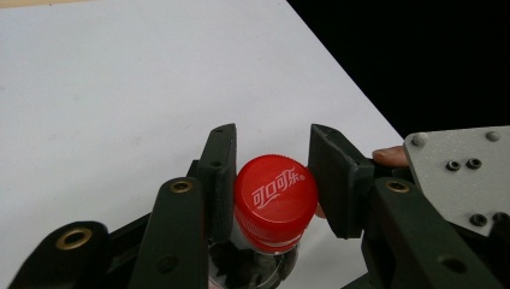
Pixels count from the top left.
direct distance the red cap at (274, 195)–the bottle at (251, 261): 2.5 in
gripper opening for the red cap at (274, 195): 1.1 in
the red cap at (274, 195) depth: 3.6 in
